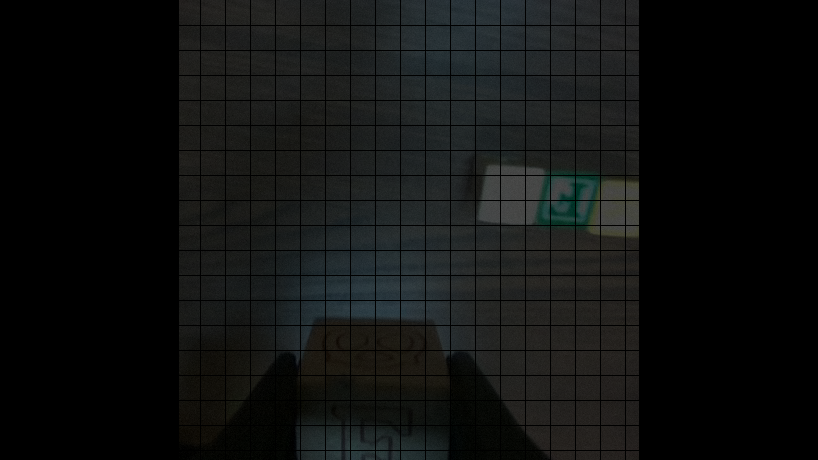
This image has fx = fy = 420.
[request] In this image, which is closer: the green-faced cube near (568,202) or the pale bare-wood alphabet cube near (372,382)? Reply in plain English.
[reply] Checking the green-faced cube near (568,202) against the pale bare-wood alphabet cube near (372,382), the one with less depth is the pale bare-wood alphabet cube.
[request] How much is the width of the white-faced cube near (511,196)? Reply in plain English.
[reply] Edge to edge, the white-faced cube near (511,196) spans 3.1 cm.
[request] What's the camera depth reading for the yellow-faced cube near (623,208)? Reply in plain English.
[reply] The distance between the lens and the yellow-faced cube near (623,208) is 21.8 cm.
